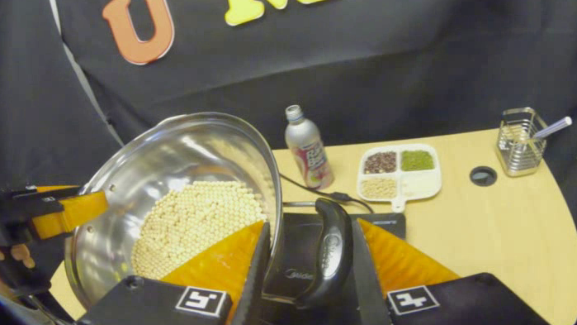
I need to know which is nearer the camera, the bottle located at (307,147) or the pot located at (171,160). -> The pot
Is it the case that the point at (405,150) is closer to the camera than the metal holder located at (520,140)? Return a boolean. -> False
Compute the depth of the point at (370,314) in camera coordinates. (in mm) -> 73 millimetres
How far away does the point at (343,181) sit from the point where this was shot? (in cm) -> 53.9 centimetres
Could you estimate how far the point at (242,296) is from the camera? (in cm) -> 8.3 centimetres
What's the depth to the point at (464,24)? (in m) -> 0.428 metres
